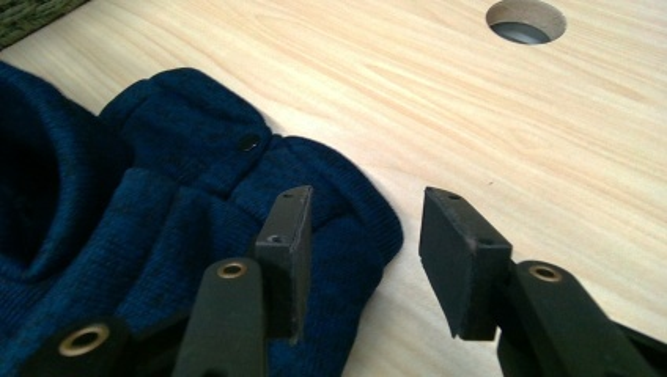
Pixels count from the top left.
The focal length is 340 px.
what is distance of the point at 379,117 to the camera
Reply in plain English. Maybe 19.5 cm.
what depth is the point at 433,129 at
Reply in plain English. The camera is 18.8 cm from the point at 433,129.
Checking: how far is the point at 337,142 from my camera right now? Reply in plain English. Approximately 18.9 cm.
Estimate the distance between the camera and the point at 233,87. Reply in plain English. Roughly 21.7 cm from the viewpoint.
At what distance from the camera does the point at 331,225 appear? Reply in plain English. Around 12.9 cm.
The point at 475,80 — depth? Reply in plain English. It's about 20.3 cm away.
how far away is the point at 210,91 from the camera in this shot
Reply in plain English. The point at 210,91 sits about 18.4 cm away.
